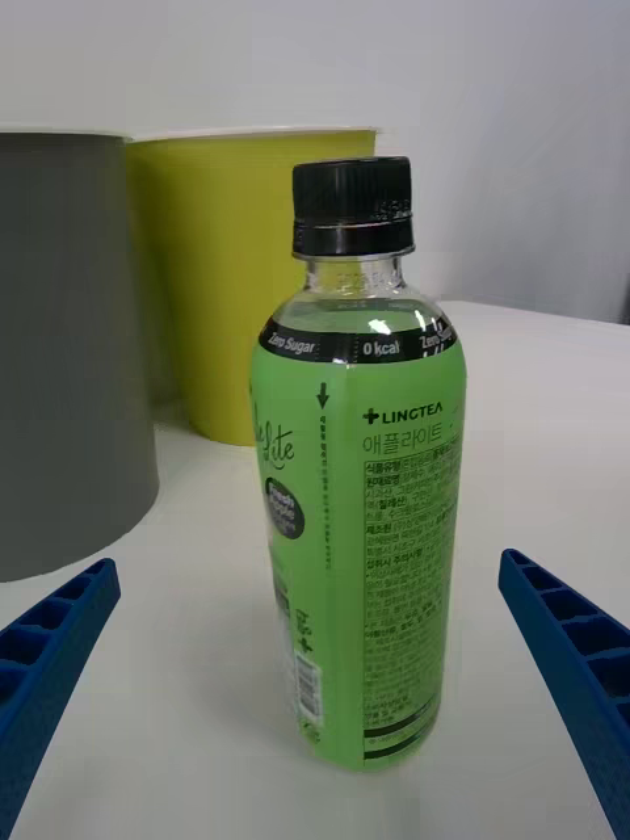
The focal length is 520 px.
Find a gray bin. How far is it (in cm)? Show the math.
Location: (67, 356)
Opposite edges: (79, 134), (79, 559)
Span in pixels = 559 - 134 = 425 px
Actual span ≈ 22.8 cm
Distance = focal length × actual span / span in pixels = 520 × 22.8 / 425 = 27.9 cm
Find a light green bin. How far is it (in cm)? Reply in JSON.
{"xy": [251, 277], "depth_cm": 36.1}
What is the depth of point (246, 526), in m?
0.34
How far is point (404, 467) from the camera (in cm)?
13.5
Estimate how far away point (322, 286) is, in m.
0.13
